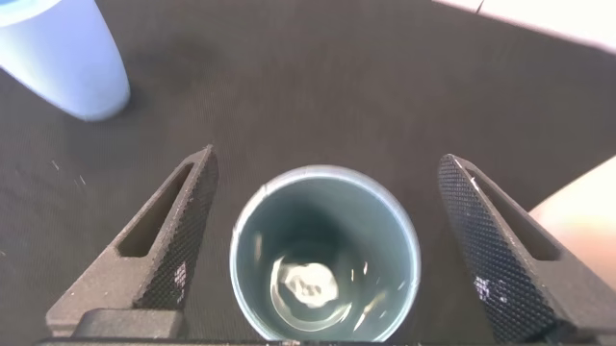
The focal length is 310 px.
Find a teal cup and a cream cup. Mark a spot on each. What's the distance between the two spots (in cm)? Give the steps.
Teal cup: pixel (325, 254), depth ≈ 21.2 cm
Cream cup: pixel (583, 208), depth ≈ 15.1 cm
Offset in the image plane ≈ 12.8 cm
Depth offset = 21.2 − 15.1 = 6.1 cm
Straight-line distance = √(offset in the image plane² + depth offset²) = √(12.8² + 6.1²) = 14.2 cm
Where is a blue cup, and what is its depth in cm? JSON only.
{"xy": [63, 53], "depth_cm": 19.7}
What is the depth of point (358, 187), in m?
0.132
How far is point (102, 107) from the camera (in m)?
0.250
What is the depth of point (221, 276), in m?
0.208
